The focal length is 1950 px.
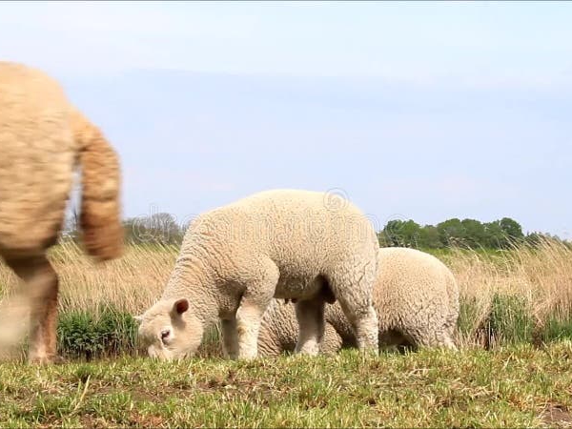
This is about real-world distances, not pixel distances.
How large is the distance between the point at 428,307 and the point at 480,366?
9.95m

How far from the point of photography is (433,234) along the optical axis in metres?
30.2

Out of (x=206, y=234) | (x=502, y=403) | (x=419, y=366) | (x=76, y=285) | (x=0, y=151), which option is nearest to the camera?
(x=0, y=151)

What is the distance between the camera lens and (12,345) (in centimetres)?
660

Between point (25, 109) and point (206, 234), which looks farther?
point (206, 234)

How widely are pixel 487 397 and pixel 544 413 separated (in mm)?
544

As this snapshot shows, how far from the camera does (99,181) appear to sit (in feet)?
20.3

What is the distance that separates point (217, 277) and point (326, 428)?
9551 mm

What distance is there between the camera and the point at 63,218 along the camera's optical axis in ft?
19.2

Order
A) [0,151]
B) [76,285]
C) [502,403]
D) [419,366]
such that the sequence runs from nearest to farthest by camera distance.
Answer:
1. [0,151]
2. [502,403]
3. [419,366]
4. [76,285]

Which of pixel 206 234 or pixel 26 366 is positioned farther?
pixel 206 234

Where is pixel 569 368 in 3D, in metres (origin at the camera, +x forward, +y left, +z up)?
(13.68, -1.99, -1.08)

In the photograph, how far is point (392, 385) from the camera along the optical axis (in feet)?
41.1

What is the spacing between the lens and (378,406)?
1132cm

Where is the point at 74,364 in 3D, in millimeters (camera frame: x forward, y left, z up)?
(13665, 1479, -1052)

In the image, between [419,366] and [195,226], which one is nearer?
[419,366]

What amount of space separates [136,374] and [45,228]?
24.1 ft

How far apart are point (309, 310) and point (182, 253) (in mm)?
2271

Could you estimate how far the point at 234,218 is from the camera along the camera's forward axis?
66.0 feet

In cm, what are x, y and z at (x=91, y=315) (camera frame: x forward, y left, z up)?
(2346, 234, -121)

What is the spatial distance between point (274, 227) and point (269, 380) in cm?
757

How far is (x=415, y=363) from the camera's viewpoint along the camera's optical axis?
13598 millimetres

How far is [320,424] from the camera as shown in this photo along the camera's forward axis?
1036 centimetres
